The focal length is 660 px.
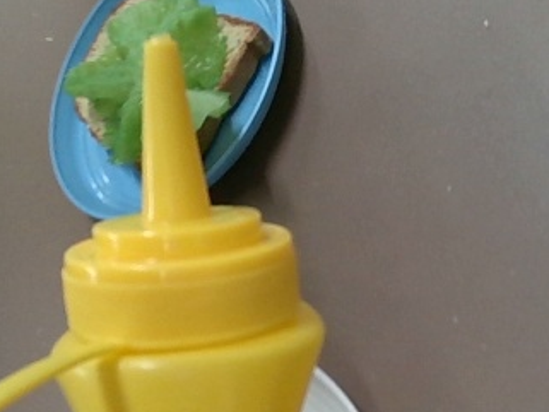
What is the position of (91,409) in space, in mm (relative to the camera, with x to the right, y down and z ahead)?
(-26, 29, 90)

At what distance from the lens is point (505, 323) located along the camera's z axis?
0.287 metres

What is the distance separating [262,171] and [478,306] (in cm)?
15.4

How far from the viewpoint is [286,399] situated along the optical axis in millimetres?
92

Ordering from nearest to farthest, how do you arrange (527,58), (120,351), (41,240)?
(120,351)
(527,58)
(41,240)

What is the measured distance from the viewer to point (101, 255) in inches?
3.72

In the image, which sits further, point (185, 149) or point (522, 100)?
point (522, 100)

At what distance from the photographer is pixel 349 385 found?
31.7 centimetres

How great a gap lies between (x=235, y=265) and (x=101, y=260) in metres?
0.019

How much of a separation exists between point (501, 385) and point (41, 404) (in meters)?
0.306

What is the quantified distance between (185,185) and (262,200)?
0.289 metres

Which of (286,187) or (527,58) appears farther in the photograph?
(286,187)

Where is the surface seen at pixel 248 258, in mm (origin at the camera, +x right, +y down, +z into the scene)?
(-4, 8, 93)

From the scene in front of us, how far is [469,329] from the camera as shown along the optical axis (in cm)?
29.4

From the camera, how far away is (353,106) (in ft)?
1.226

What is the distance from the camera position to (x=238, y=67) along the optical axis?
15.87 inches

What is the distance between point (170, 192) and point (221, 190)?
312mm

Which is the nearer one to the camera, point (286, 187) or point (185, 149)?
point (185, 149)

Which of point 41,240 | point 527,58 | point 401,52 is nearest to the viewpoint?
point 527,58

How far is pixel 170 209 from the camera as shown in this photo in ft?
0.317

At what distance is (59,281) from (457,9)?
311 millimetres

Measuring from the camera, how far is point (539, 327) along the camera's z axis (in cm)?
27.9

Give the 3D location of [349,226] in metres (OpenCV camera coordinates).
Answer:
(0.039, 0.012, 0.348)
